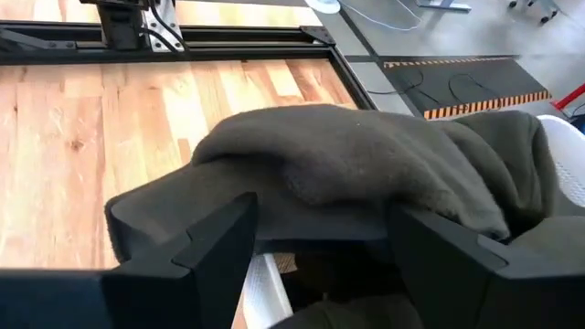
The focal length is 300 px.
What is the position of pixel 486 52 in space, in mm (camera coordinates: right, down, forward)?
(1689, -968, 2520)

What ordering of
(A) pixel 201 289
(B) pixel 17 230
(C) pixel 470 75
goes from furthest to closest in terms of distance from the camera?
(C) pixel 470 75 > (B) pixel 17 230 > (A) pixel 201 289

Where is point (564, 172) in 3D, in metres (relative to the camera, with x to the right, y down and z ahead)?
(0.261, 0.007, 0.279)

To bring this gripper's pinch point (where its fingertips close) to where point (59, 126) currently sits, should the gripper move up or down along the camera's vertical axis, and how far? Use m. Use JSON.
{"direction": "up", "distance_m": 0.068}

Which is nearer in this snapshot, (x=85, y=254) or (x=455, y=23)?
(x=85, y=254)

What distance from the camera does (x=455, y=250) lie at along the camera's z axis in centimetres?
6.6

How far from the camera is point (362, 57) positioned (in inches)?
79.04

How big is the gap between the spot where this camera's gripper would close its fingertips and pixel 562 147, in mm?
301

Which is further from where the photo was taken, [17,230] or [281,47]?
[281,47]

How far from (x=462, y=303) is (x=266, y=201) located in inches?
2.81

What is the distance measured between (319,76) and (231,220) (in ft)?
1.721

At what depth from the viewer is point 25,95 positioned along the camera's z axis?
1.288 feet

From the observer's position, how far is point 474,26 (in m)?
2.776

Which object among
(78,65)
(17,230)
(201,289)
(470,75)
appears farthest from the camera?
(470,75)

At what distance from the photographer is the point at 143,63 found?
47.6cm

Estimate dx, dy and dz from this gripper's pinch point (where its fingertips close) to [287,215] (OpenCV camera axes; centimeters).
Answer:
(-1.2, 0.1, 0.6)

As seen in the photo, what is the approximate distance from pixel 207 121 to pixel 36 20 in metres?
0.320

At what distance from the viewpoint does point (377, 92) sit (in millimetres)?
1824

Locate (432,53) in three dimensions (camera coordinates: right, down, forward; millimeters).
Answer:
(1108, -869, 2287)

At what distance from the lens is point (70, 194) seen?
1.107ft

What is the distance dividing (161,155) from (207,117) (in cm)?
9.4

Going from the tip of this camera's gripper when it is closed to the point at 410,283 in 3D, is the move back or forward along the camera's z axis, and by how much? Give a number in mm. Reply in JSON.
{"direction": "back", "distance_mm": 22}

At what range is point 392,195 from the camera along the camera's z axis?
9.9 cm

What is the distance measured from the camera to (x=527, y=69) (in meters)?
2.519

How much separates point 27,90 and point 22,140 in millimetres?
86

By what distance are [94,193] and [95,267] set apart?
8.8cm

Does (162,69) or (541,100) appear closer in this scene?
(162,69)
